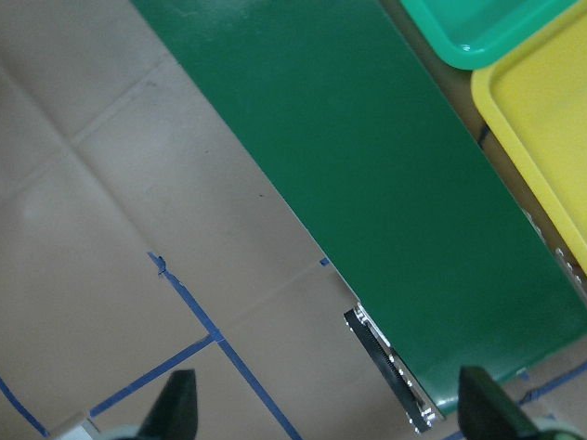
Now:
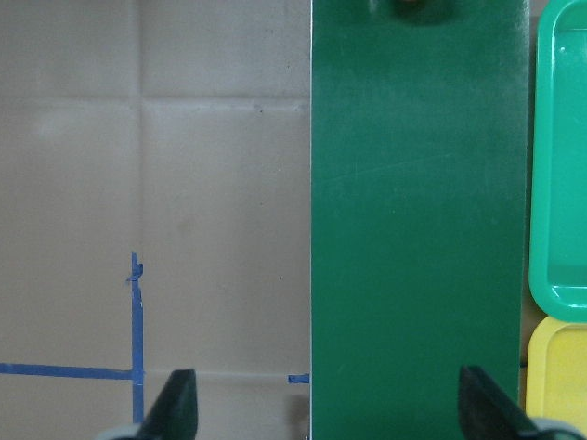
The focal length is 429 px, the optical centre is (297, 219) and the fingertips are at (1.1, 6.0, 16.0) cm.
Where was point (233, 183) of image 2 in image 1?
[176, 152]
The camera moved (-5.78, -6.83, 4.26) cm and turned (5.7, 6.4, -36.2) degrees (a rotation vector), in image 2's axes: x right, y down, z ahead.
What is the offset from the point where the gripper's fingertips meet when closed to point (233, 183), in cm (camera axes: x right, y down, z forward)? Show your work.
Match in image 1: (176, 152)
Lens distortion: small
Corrected for the turn = (176, 152) rotated by (-5.7, -6.4, 36.2) degrees = (180, 117)
Parallax in y = 117 - 183 = -66 px
Pixels from centre = 117 - 219 = -102 px
Depth = (focal length * move down - pixels from centre * move ahead) / parallax = (429 * (-6.83) - (-102) * 4.26) / (-66) = (-2930.07 - (-434.52)) / (-66) = -2495.55 / (-66) = 37.8 cm
Right of the camera = (x - centre x) * depth / focal length = (233 - 297) * 37.8 / 429 = -5.6 cm
Down from the camera = (y - centre y) * depth / focal length = (183 - 219) * 37.8 / 429 = -3.2 cm
From the fingertips = (right, down, depth) - fingertips = (-5.6, -3.2, 37.8) - (1.1, 6.0, 16.0) = (-6.7, -9.2, 21.8) cm
Between the fingers? no
